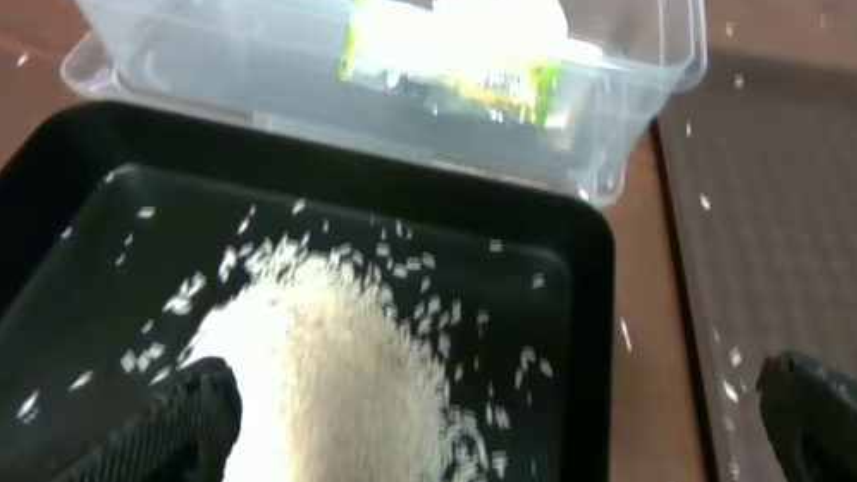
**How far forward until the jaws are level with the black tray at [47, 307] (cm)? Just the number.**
12.7

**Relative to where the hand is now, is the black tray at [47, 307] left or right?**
left

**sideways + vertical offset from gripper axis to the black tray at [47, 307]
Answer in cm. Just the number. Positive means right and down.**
[-20.0, 8.5]

